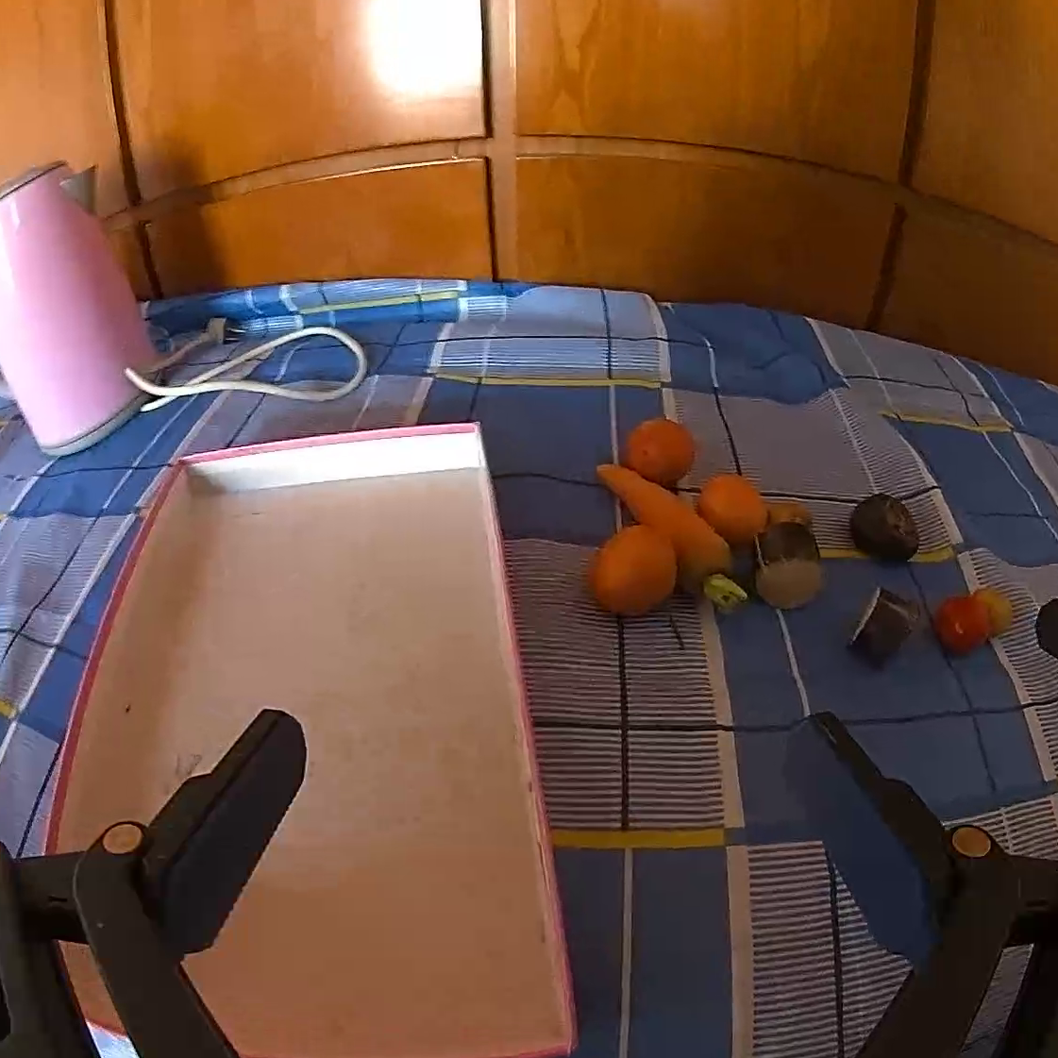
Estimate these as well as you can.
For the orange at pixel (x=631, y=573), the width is 43 mm.
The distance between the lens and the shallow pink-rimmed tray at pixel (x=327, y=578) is 273 mm.
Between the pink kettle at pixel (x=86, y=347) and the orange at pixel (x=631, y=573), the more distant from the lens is the pink kettle.
